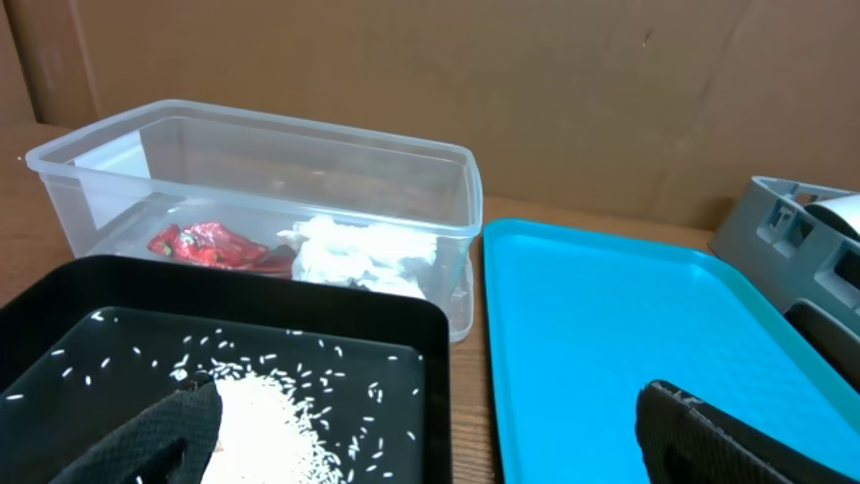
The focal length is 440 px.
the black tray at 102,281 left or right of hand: left
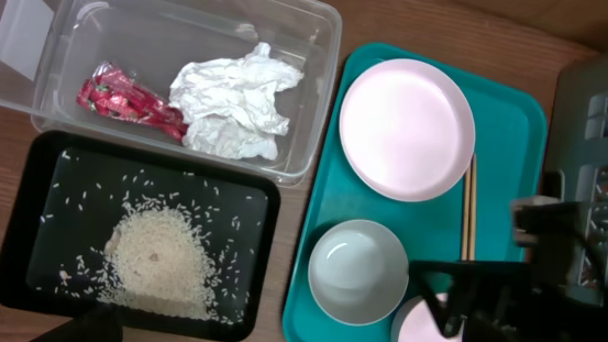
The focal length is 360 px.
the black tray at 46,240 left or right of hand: left
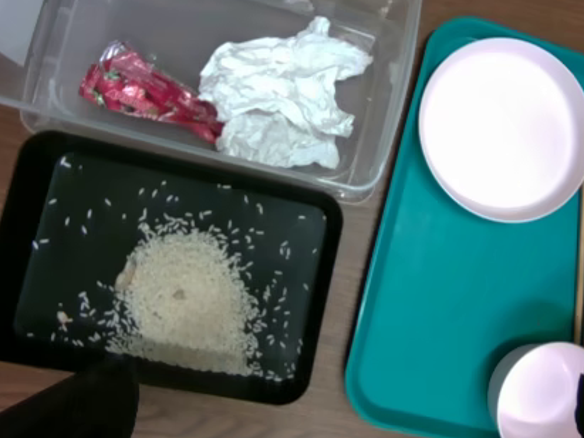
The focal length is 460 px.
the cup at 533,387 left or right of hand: right
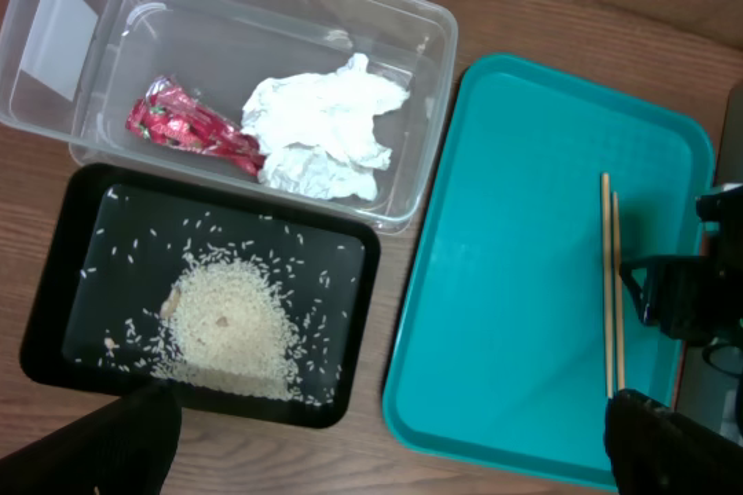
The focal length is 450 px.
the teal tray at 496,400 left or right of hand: right
